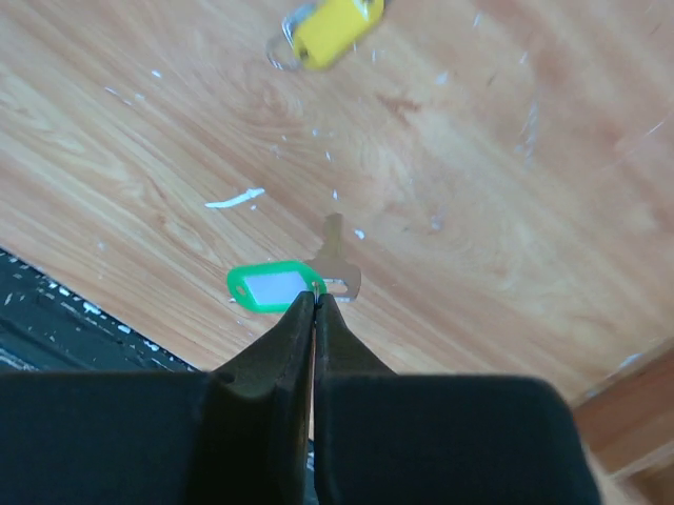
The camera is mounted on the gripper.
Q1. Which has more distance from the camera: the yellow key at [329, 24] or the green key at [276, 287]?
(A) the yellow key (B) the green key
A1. (A)

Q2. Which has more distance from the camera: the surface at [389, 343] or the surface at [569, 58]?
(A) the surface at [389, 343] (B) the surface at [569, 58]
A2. (A)

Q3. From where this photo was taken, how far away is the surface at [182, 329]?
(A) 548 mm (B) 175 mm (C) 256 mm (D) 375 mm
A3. (C)

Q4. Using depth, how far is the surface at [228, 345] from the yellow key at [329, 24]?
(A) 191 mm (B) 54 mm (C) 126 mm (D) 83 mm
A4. (A)

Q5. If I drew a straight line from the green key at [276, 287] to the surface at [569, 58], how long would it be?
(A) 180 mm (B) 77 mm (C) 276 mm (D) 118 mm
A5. (A)

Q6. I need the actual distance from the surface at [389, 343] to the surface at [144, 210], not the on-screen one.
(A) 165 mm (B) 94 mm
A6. (A)

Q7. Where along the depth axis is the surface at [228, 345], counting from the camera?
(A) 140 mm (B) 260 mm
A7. (B)

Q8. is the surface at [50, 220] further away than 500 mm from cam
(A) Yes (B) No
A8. (B)

